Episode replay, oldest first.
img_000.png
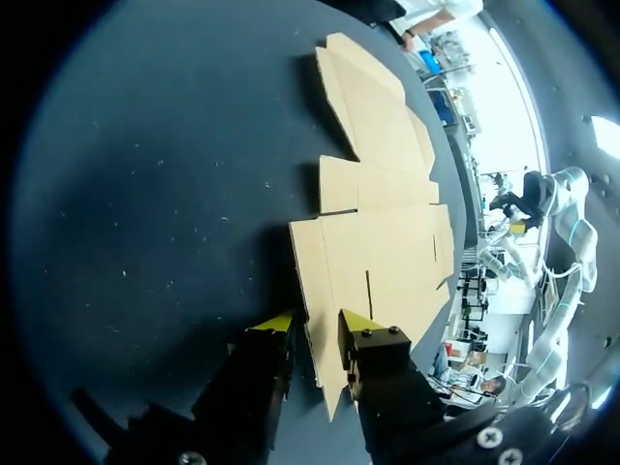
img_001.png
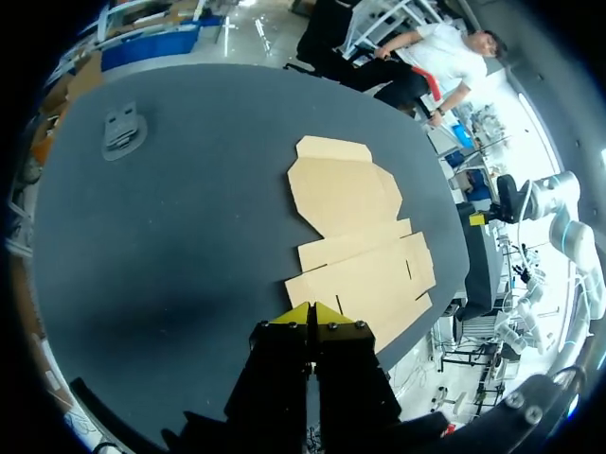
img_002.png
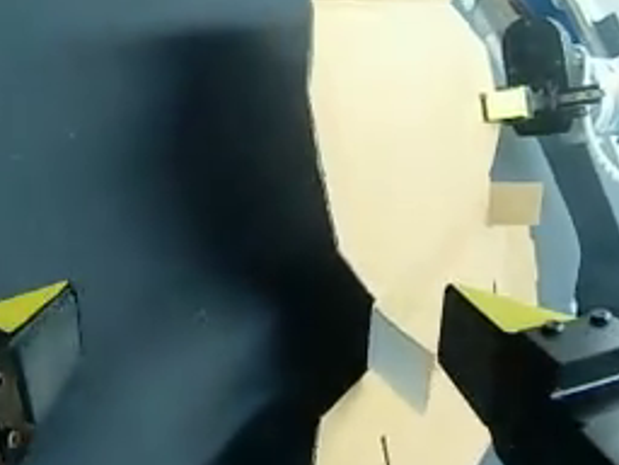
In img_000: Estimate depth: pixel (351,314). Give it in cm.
Pixel (351,314) sits about 10.3 cm away.
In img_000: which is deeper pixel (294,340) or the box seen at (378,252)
It would be the box seen at (378,252).
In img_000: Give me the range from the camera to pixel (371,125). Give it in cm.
The camera is 18.4 cm from pixel (371,125).
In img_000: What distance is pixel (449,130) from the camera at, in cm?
Its depth is about 111.8 cm.
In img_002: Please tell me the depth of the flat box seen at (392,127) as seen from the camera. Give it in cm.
It's about 27.9 cm away.
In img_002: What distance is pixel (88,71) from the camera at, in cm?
23.3 cm.
